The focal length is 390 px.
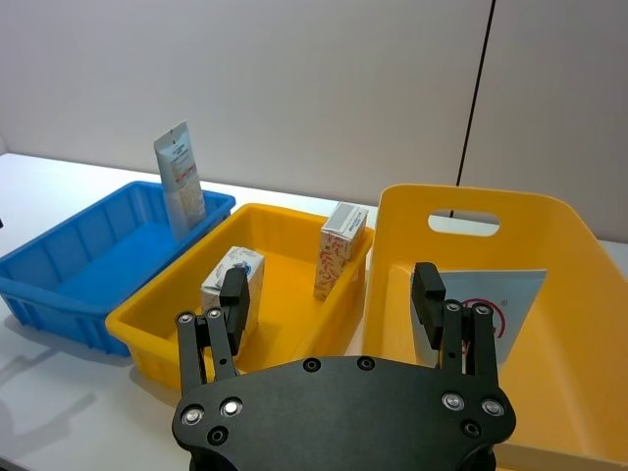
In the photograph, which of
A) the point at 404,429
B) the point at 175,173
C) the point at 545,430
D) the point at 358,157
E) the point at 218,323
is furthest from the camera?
the point at 358,157

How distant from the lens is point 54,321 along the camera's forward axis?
38.8 centimetres

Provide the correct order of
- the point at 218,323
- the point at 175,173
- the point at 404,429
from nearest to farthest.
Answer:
the point at 404,429
the point at 218,323
the point at 175,173

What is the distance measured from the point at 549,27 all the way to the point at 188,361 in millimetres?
481

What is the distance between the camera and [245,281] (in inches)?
6.94

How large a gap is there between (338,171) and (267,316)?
10.45 inches

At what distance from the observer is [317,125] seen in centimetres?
55.3

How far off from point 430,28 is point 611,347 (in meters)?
0.370

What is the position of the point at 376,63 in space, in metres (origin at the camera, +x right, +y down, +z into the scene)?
(0.076, -0.214, 0.481)

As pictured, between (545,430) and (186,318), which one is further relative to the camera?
(545,430)

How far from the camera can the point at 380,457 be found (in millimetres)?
91

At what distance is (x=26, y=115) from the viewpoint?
723 mm

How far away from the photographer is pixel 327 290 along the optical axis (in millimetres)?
427

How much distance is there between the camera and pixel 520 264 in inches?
17.35

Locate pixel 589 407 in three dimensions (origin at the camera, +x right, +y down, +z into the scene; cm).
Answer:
(22.1, 14.1, 30.9)

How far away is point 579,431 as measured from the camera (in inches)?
12.04

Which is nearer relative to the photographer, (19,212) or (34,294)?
(34,294)

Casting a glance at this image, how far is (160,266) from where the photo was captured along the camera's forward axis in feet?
1.275

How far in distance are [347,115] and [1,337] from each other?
48.3 cm

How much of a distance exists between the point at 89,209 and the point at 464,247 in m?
0.462

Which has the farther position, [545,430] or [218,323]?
[545,430]

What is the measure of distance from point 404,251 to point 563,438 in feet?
0.774

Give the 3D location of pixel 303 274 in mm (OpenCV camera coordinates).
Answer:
(-15, 50, 475)
